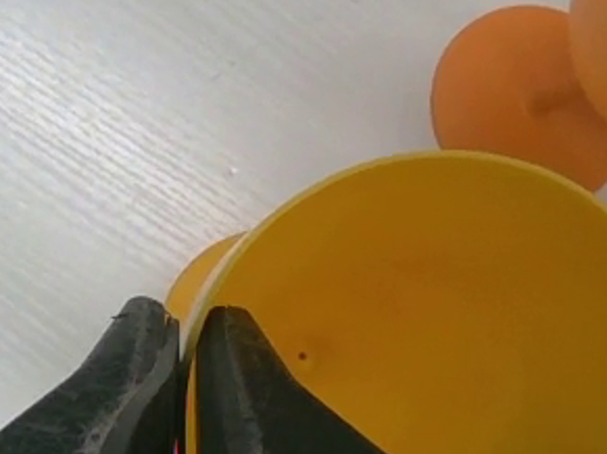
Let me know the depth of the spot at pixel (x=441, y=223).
16.9cm.
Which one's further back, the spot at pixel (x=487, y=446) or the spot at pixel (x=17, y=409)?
The spot at pixel (x=17, y=409).
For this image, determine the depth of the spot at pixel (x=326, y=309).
18.5cm.
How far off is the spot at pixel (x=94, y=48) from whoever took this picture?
30.5cm.
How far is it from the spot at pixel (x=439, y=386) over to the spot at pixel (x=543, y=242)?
4.4cm.
